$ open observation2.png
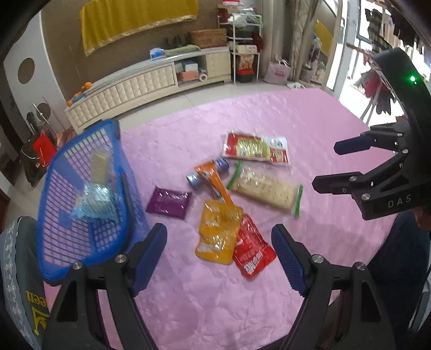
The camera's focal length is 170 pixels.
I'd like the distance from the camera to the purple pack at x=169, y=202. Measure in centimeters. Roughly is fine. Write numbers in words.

twenty-seven centimetres

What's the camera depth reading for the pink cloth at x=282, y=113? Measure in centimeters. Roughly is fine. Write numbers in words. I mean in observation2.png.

forty-three centimetres

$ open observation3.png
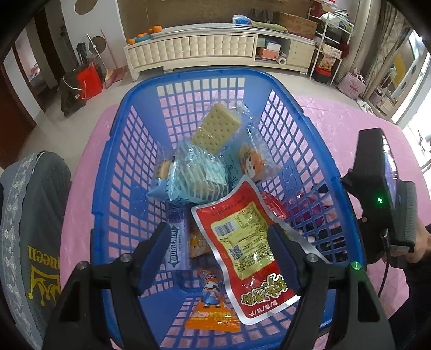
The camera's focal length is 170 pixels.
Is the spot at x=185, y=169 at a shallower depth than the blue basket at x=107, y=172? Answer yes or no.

no

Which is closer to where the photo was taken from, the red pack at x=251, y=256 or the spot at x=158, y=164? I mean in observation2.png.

the red pack at x=251, y=256

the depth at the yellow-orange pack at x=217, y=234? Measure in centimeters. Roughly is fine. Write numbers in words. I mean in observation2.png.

twenty-two centimetres

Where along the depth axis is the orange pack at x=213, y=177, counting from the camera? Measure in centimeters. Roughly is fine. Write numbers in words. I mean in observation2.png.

twenty-six centimetres

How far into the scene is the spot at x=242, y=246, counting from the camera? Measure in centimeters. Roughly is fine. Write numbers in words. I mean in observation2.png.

twenty-two centimetres

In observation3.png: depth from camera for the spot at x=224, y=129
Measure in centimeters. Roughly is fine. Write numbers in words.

twenty centimetres

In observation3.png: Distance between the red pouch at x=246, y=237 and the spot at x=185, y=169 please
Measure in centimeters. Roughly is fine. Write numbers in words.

ten centimetres

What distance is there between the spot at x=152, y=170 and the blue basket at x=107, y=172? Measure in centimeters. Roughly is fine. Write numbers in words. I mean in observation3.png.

nine centimetres

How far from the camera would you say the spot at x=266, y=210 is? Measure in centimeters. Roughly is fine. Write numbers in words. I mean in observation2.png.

twenty-six centimetres

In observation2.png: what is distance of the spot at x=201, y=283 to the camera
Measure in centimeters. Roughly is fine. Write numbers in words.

nineteen centimetres

